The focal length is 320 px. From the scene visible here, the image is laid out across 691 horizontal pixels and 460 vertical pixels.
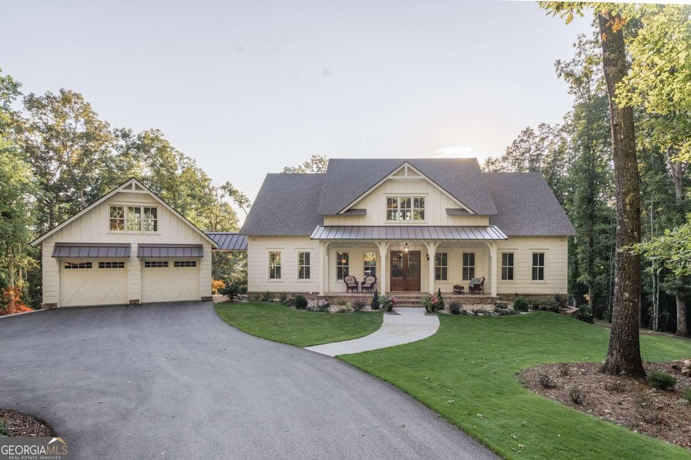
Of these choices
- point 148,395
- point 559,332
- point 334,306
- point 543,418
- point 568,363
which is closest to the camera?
point 543,418

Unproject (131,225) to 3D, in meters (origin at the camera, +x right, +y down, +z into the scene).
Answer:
(-12.17, -0.25, 17.94)

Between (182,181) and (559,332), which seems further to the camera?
(182,181)

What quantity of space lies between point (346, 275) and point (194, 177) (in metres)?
19.5

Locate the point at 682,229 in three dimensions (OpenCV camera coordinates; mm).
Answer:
(5557, -5, 5207)

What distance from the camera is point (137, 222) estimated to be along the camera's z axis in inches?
711

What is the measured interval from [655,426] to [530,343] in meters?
5.52

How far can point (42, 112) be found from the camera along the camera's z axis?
23484mm

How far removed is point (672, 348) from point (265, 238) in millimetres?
18930

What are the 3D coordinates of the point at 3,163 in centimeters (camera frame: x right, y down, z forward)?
(-1652, -324, 1524)

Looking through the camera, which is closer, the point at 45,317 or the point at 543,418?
the point at 543,418

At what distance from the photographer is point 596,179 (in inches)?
806

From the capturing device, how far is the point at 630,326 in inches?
283

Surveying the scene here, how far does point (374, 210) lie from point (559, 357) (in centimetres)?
1216

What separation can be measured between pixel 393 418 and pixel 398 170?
1493cm

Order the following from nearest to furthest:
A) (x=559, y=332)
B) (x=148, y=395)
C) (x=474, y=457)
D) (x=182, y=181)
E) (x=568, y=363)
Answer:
(x=474, y=457)
(x=148, y=395)
(x=568, y=363)
(x=559, y=332)
(x=182, y=181)

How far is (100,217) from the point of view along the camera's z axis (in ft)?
57.0

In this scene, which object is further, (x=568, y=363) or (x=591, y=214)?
(x=591, y=214)

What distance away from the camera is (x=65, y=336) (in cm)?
1143

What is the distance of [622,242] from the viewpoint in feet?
23.5

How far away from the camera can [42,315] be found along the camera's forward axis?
48.9ft

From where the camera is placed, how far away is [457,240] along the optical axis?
55.6 feet

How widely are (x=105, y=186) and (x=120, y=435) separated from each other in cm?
2743
